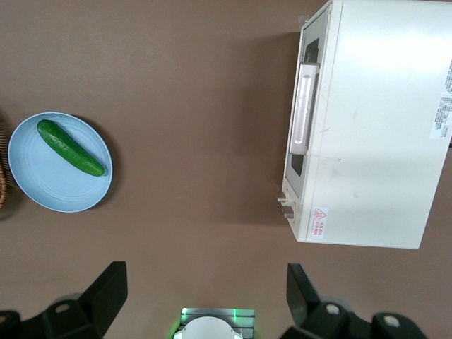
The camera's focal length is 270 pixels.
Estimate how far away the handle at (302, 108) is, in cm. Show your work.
Actual size ≈ 13.2 cm
Opposite edges: (297, 154), (309, 63)
Size in the image = √((309 − 297)² + (154 − 63)²) = 92 px
Depth = focal length × actual size ÷ size in the image = 270 × 13.2 ÷ 92 = 38.7 cm
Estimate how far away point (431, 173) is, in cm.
40.7
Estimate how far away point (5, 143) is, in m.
0.592
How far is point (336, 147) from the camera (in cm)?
39.7
